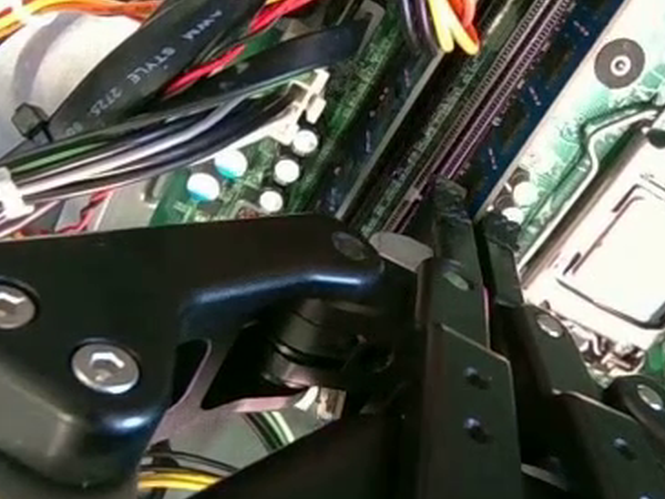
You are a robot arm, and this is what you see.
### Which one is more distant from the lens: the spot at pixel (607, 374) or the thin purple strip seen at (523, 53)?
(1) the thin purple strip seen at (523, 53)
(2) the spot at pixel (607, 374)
(2) the spot at pixel (607, 374)

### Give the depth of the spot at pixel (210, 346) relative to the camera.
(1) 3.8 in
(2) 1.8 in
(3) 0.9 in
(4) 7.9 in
(1) 3.8 in

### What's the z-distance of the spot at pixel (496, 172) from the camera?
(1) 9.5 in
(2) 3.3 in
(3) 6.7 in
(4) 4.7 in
(3) 6.7 in

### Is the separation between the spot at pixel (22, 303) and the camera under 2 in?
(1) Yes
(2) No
(2) No

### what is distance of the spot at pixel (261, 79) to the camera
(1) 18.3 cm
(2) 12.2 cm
(2) 12.2 cm

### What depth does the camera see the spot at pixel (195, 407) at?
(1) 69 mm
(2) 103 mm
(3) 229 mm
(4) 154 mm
(2) 103 mm

